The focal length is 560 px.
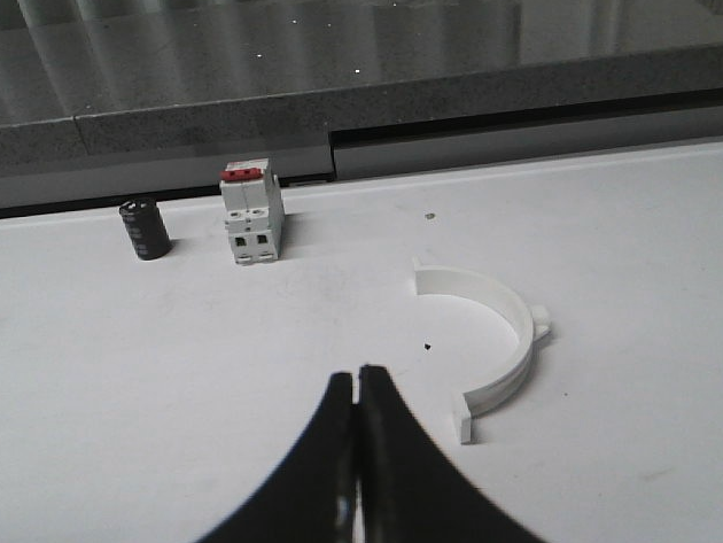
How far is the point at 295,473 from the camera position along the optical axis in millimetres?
77

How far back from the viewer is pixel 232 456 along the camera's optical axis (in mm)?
308

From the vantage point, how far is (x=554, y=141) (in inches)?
22.16

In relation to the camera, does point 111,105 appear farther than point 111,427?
Yes

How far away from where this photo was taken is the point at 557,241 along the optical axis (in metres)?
0.444

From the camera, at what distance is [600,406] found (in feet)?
1.012

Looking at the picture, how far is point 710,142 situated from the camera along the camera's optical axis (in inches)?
21.81

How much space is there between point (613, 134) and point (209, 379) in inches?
17.61

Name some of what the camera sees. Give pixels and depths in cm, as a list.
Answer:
- switch (251,212): 44.5 cm
- cylinder (144,230): 46.9 cm

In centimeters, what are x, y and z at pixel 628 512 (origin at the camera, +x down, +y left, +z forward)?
(10.8, -11.9, 25.9)

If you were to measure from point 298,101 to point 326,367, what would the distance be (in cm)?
26.7

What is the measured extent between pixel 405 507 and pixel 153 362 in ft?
1.121

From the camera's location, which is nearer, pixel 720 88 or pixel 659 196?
pixel 659 196

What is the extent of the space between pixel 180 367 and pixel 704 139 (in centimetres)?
53.0

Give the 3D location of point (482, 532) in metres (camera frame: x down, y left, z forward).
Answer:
(0.028, -0.013, 0.063)

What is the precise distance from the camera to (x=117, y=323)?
0.418 metres

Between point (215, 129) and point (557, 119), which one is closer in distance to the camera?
point (215, 129)

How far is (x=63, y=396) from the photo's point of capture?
35.9cm
